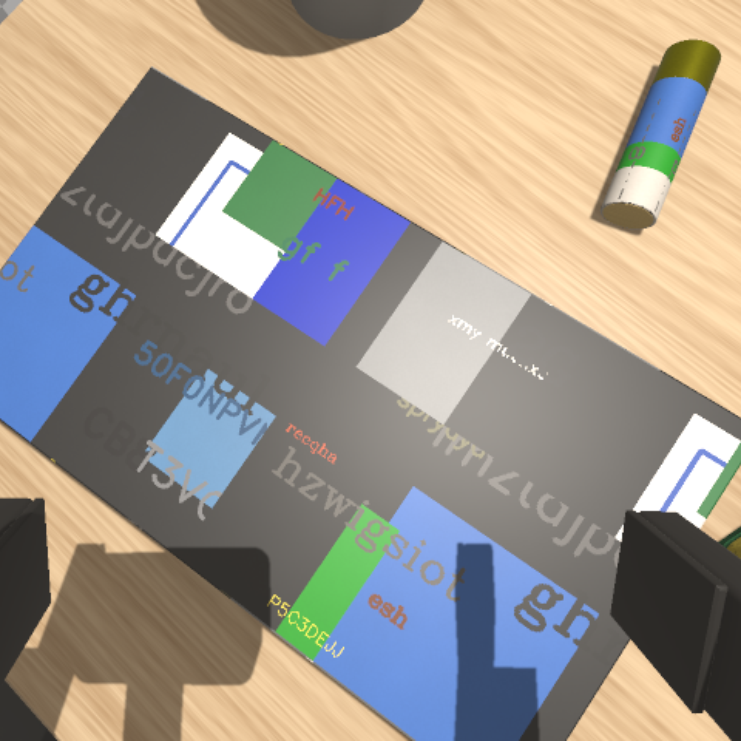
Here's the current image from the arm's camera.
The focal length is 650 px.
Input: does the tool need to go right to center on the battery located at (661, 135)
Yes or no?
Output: Yes.
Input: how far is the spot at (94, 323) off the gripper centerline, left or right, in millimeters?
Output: Left by 73 mm.
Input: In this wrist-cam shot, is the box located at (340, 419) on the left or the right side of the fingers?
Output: Right.
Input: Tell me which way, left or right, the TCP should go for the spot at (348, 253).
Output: Right.
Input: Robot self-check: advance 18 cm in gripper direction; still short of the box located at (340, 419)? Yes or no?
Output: No.
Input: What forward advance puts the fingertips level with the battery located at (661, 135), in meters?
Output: 0.13 m.
